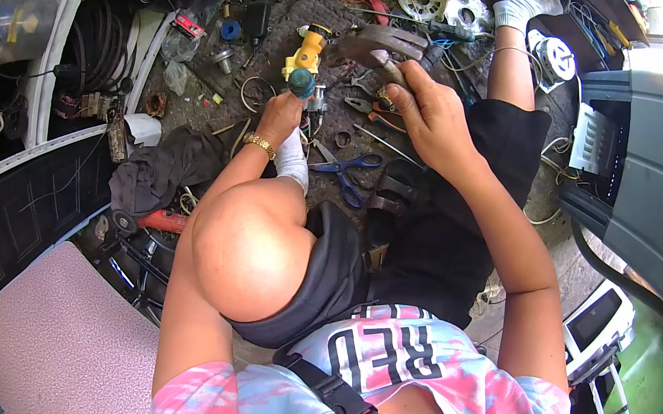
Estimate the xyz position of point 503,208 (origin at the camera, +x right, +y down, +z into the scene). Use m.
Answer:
(0.187, 0.003, 0.238)

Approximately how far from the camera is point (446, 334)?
239 mm

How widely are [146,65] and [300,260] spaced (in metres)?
0.737

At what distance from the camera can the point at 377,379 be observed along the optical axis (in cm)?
20.2

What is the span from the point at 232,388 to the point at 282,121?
1.310 ft

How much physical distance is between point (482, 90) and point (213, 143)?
71.0 cm

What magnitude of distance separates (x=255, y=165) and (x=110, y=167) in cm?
64.8

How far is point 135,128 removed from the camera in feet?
1.677

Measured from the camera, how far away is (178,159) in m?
0.611

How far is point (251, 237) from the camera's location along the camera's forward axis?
19.6 centimetres

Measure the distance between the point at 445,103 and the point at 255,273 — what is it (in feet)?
0.727

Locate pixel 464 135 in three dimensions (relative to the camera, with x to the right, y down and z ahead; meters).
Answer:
(0.134, -0.070, 0.230)

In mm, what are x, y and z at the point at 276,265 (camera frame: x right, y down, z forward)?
(-44, 47, 201)

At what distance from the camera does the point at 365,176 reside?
2.143 feet

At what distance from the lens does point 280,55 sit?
54.2 cm

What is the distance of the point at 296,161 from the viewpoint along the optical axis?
1.786 feet

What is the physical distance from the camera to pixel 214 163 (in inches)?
25.87

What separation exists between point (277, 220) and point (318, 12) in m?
0.536
